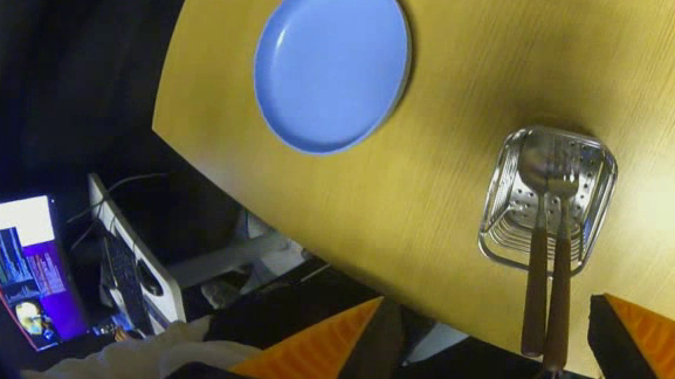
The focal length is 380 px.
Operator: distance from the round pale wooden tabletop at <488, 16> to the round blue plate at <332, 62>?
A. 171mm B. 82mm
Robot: A
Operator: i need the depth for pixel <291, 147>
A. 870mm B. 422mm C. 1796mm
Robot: B
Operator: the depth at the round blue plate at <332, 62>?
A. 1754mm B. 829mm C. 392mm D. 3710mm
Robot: C
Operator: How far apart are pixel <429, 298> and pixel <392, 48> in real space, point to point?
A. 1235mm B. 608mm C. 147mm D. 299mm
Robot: D
